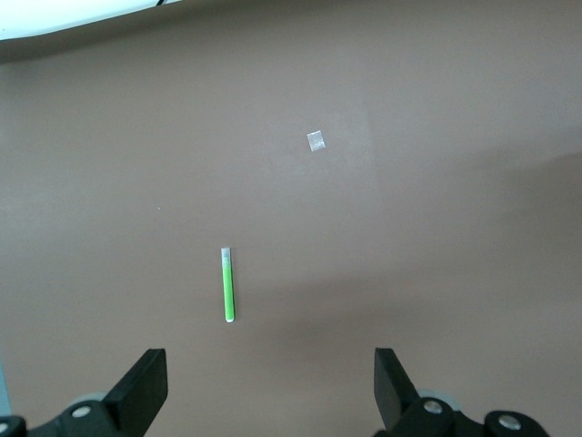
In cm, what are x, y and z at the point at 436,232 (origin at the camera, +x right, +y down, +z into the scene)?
(23.7, 1.7, 58.5)

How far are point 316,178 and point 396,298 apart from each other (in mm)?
244

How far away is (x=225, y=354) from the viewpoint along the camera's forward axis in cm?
63.6

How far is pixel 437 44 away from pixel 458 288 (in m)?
0.40

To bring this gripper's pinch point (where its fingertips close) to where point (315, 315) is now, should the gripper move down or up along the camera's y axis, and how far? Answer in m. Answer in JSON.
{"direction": "down", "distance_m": 0.100}

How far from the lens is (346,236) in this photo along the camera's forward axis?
601 mm

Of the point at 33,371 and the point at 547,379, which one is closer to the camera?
the point at 547,379

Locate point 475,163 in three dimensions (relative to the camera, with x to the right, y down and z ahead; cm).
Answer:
(29.6, -9.6, 57.1)

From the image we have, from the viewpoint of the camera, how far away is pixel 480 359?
0.59m

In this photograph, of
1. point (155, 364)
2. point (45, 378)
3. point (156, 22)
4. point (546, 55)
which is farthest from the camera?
point (45, 378)

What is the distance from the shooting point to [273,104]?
59.9 centimetres

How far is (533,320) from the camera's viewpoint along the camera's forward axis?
577 mm

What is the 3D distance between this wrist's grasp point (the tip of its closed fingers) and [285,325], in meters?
0.47

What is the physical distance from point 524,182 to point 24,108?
886mm

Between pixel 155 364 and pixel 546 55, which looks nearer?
pixel 155 364

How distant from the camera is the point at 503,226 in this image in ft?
1.88

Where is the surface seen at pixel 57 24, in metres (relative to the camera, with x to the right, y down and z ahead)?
(-0.412, -0.346, 0.611)

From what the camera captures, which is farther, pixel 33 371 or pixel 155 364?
pixel 33 371

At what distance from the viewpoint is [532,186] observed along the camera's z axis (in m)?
0.56

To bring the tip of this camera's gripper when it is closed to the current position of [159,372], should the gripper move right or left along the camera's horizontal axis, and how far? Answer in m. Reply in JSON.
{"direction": "left", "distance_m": 0.045}

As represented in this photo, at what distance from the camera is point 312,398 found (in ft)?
2.05

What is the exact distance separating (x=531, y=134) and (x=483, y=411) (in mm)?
467

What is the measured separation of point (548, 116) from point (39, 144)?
2.891 ft

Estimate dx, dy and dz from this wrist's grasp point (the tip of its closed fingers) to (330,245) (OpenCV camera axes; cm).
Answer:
(7.3, -2.3, 44.0)

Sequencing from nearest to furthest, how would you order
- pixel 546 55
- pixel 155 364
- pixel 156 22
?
pixel 155 364
pixel 546 55
pixel 156 22

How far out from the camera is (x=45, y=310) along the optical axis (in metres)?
0.67

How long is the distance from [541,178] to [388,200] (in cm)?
24.4
